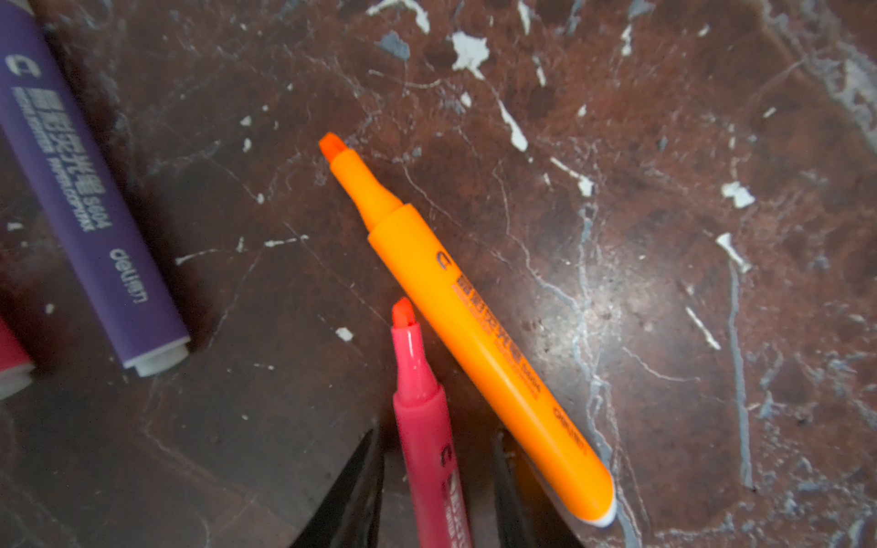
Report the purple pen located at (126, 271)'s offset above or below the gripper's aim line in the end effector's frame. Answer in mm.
50 millimetres up.

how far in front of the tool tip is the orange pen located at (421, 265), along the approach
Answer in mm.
About 9 millimetres.

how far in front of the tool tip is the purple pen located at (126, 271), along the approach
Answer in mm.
About 15 millimetres.

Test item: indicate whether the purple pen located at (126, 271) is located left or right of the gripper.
Left.

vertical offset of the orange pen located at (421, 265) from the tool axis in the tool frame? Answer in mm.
54 millimetres up.

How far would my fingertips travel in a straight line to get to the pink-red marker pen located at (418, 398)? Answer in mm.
About 22 millimetres.

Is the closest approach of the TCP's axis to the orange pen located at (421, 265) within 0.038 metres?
Nope.

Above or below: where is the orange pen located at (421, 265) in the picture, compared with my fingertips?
Above.

